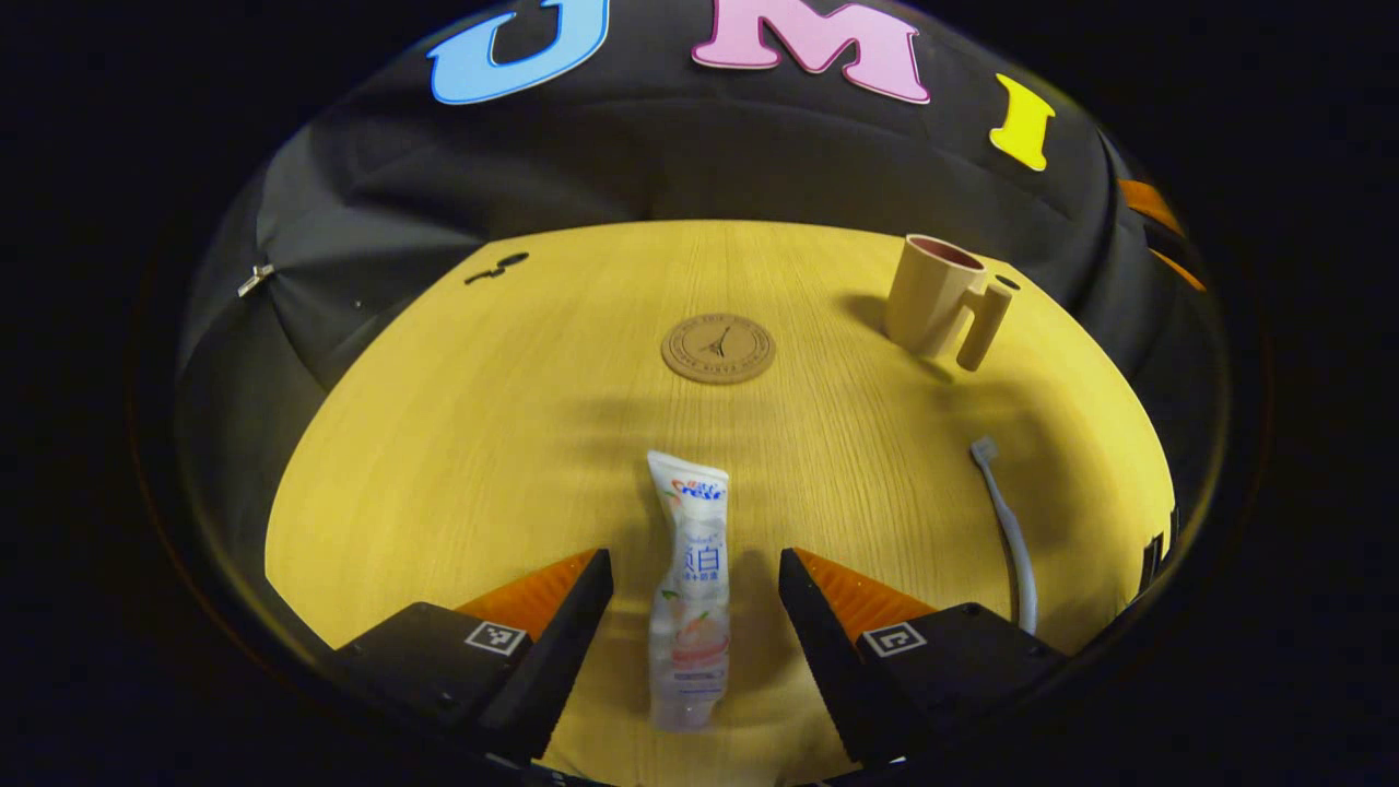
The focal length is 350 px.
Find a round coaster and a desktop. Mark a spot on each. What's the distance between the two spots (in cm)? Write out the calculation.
Round coaster: pixel (718, 347), depth: about 27.4 cm
Desktop: pixel (459, 426), depth: about 22.0 cm
Gap in the image plane: about 20.9 cm
Depth gap = 27.4 - 22.0 = 5.4 cm
Total distance = sqrt(gap in the image plane^2 + depth gap^2) = sqrt(20.9^2 + 5.4^2) = 21.6 cm
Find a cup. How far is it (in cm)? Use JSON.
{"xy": [942, 301], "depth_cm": 22.7}
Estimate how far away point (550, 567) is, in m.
0.119
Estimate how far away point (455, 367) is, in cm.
26.6
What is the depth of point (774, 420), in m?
0.227
